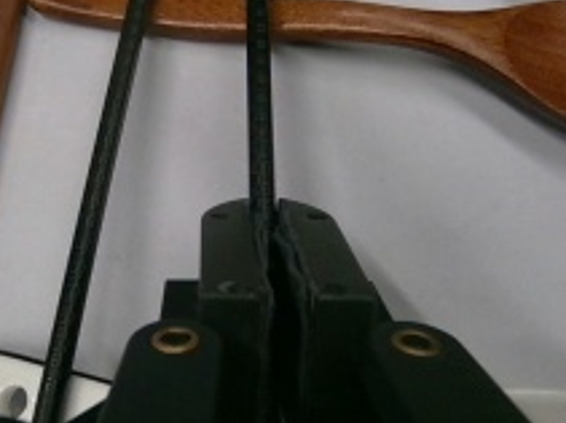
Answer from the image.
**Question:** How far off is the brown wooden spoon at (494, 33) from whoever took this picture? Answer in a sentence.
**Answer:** It's 133 millimetres away.

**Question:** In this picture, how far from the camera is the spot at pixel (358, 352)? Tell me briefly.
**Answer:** 71 millimetres, roughly.

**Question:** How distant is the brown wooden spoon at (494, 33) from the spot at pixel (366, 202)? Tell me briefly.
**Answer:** Roughly 47 millimetres.

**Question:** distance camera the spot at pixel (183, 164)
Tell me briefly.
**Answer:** 131 millimetres, roughly.

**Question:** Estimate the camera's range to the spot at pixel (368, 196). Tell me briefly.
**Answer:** Depth: 128 millimetres.

